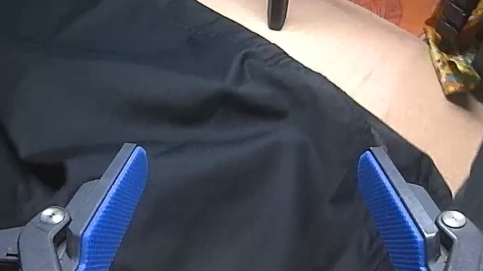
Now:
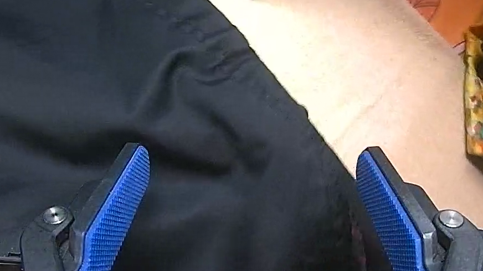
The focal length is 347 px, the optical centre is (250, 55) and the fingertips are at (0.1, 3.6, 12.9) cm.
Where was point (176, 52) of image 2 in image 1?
[243, 52]
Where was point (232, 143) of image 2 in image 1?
[287, 93]
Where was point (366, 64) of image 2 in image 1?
[360, 53]
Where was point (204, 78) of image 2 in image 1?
[262, 63]
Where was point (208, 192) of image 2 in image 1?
[277, 125]
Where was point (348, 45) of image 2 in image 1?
[345, 44]
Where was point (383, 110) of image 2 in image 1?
[377, 76]
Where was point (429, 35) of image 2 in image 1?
[398, 32]
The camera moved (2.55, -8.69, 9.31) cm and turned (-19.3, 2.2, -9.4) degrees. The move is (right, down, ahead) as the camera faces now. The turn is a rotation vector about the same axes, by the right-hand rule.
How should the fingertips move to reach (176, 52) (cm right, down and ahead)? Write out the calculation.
Match in image 1: (243, 52)
Lens distortion: small
Without the rotation = (243, 52) rotated by (19.3, -2.2, 9.4) degrees = (239, -72)
Parallax in y = -72 - 52 = -124 px
Pixels from centre = -72 - 55 = -127 px
Depth = (focal length · move down - pixels from centre · move ahead) / parallax = (347 · (-8.69) - (-127) · 9.31) / (-124) = (-3015.43 - (-1182.37)) / (-124) = -1833.06 / (-124) = 14.8 cm
Right of the camera = (x - centre x) · depth / focal length = (176 - 250) · 14.8 / 347 = -3.2 cm
Down from the camera = (y - centre y) · depth / focal length = (52 - 55) · 14.8 / 347 = -0.1 cm
From the fingertips = (right, down, depth) - fingertips = (-3.2, -0.1, 14.8) - (0.1, 3.6, 12.9) = (-3.3, -3.7, 1.9) cm
Would closing now pinch that exact spot? no
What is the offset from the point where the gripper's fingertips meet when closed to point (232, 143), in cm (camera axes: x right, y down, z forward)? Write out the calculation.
Match in image 1: (287, 93)
Lens distortion: small
Without the rotation = (287, 93) rotated by (19.3, -2.2, 9.4) degrees = (277, -20)
Parallax in y = -20 - 143 = -163 px
Pixels from centre = -20 - 55 = -75 px
Depth = (focal length · move down - pixels from centre · move ahead) / parallax = (347 · (-8.69) - (-75) · 9.31) / (-163) = (-3015.43 - (-698.25)) / (-163) = -2317.18 / (-163) = 14.2 cm
Right of the camera = (x - centre x) · depth / focal length = (232 - 250) · 14.2 / 347 = -0.7 cm
Down from the camera = (y - centre y) · depth / focal length = (143 - 55) · 14.2 / 347 = 3.6 cm
From the fingertips = (right, down, depth) - fingertips = (-0.7, 3.6, 14.2) - (0.1, 3.6, 12.9) = (-0.8, 0.0, 1.3) cm
Would closing now pinch that exact spot? maybe
